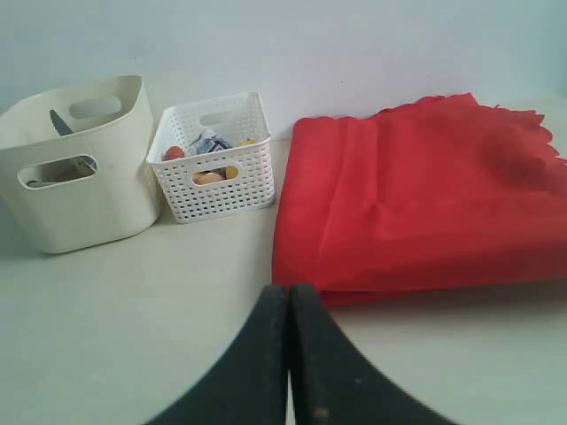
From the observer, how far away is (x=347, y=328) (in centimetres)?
35.6

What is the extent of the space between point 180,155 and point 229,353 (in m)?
0.48

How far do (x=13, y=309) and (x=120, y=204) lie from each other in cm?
14.6

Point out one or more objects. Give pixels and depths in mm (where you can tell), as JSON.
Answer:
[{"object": "cream bin", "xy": [81, 163]}, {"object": "folded red cloth", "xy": [416, 204], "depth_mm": 465}]

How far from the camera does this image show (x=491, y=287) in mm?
372

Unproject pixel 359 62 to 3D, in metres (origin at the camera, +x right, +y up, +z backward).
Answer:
(0.116, 0.198, -0.653)

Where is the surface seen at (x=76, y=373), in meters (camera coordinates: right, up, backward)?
(-0.166, -0.145, -0.359)

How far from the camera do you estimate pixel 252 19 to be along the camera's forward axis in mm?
620

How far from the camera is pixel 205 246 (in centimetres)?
48.5

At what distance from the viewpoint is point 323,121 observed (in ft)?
2.19

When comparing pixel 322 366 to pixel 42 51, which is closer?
pixel 322 366

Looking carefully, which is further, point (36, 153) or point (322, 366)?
point (36, 153)

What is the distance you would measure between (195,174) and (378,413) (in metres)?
0.46

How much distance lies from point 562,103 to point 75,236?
0.69m

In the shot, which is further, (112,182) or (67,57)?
(67,57)

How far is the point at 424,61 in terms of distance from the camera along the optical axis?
2.135 ft

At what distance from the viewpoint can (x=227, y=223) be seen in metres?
0.52

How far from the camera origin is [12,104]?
2.260 ft
